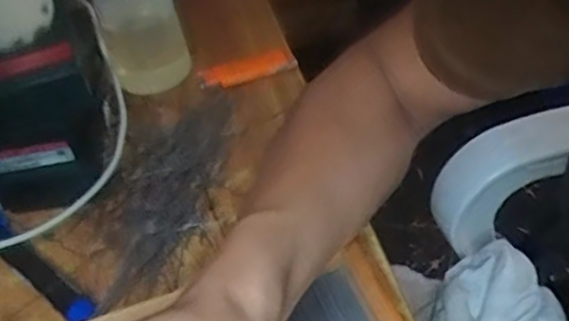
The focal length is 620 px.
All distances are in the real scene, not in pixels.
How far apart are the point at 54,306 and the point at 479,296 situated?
31.0cm

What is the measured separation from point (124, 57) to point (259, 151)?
5.82 inches

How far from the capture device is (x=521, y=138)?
0.574 meters

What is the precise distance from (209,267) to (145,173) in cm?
18.7

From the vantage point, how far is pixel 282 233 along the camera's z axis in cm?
27.9

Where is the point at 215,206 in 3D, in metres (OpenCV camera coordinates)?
(-0.046, 0.031, 0.416)

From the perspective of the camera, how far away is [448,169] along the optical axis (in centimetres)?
60.8

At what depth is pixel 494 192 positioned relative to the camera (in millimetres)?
598

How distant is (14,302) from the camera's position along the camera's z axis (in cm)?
37.6

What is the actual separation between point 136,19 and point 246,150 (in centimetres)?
13.9

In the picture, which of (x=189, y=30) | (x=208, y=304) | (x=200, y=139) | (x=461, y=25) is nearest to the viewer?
(x=208, y=304)

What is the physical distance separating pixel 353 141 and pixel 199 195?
12.7cm

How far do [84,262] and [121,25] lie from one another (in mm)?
192

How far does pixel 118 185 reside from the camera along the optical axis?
0.430m

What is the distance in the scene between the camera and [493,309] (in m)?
0.472

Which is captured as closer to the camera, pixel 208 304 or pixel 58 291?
pixel 208 304

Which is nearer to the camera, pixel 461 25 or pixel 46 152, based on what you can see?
pixel 461 25

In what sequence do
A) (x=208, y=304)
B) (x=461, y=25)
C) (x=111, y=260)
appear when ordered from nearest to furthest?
(x=208, y=304)
(x=461, y=25)
(x=111, y=260)

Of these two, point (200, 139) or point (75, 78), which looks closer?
point (75, 78)

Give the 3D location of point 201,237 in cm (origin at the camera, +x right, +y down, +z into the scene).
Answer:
(-5.3, 4.9, 39.8)

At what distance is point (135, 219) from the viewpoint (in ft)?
1.339

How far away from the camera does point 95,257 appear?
0.390m

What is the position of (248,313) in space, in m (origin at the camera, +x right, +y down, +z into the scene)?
(-0.014, 0.059, 0.240)
